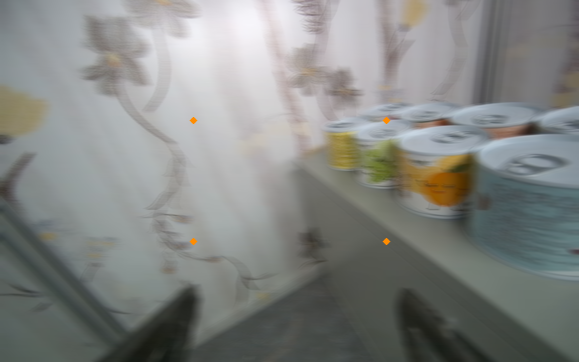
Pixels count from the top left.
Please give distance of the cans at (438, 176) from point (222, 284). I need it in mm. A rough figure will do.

556 mm

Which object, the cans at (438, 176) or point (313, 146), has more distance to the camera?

Point (313, 146)

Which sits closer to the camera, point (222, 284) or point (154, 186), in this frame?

Point (154, 186)

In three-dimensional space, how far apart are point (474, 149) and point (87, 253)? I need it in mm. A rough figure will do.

634 mm

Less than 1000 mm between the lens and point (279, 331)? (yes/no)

Yes

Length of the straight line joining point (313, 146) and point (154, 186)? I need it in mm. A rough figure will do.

372 mm

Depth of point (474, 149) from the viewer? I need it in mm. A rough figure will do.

162 mm

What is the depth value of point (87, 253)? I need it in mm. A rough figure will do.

406 mm

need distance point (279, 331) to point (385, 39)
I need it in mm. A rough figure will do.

733 mm

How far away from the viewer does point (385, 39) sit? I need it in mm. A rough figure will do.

520 mm

